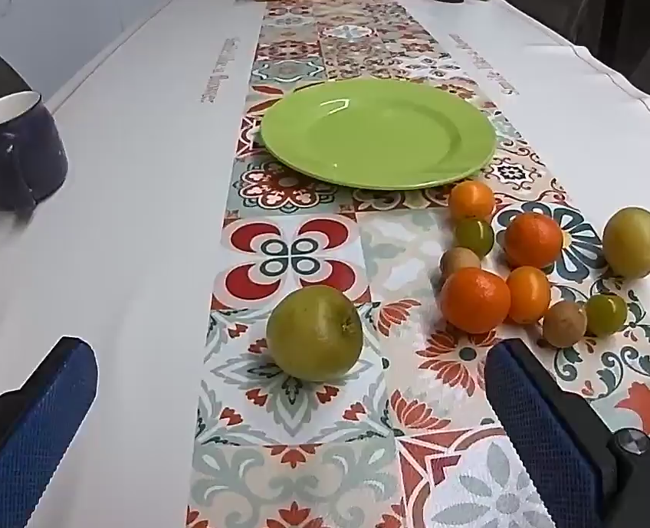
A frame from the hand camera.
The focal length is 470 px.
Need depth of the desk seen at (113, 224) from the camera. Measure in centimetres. About 35.0 centimetres.
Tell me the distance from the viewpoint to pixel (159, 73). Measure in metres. I'd estimate 0.608 metres.
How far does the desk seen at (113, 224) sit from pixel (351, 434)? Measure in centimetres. About 24.9 centimetres apart.
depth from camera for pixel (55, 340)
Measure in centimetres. Around 26.4 centimetres.
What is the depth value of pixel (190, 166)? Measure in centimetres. Estimated at 41.3 centimetres.
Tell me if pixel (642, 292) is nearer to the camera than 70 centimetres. Yes.
